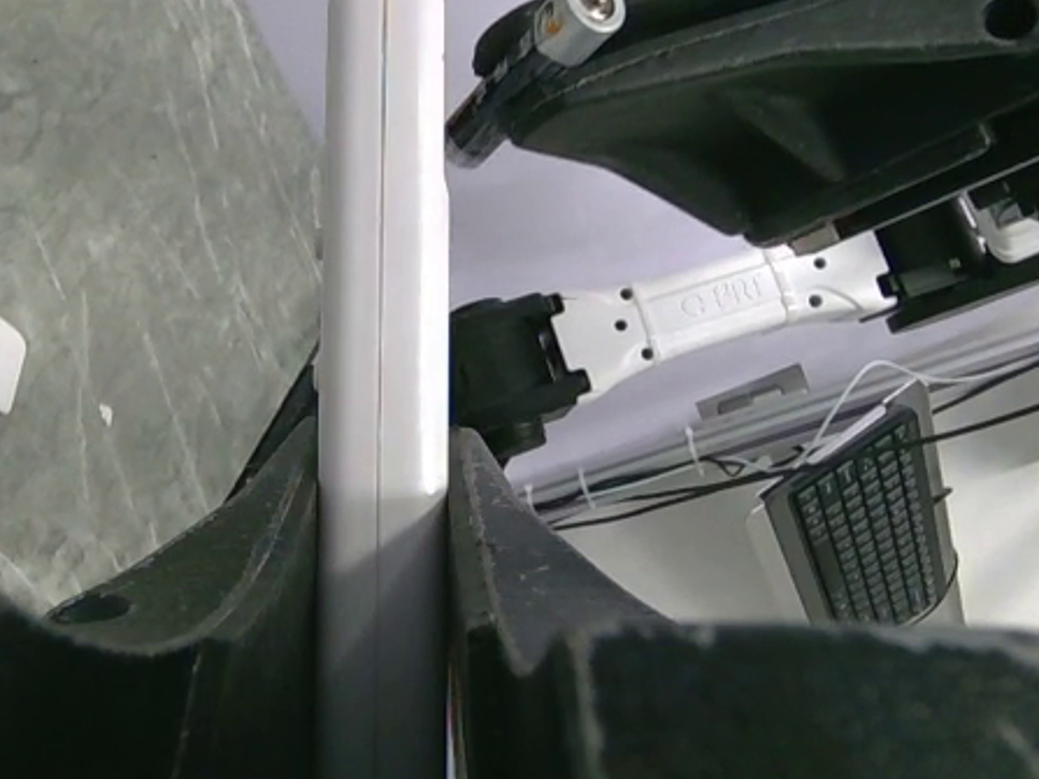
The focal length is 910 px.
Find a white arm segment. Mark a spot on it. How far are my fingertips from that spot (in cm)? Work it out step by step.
Where the fingertips would meet: pixel (397, 444), depth ≈ 14.9 cm
White arm segment: pixel (626, 331), depth ≈ 51.1 cm
Ahead = object depth - fingertip depth = 51.1 - 14.9 = 36.2 cm
Right of the fingertips ≈ 11.4 cm
Down from the fingertips ≈ -2.0 cm
Distance = √(ahead² + right² + down²) = √(36.2² + 11.4² + (-2.0)²) = 38.0 cm
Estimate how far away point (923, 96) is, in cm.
16.4
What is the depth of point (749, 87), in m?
0.153
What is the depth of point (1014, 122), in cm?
17.4
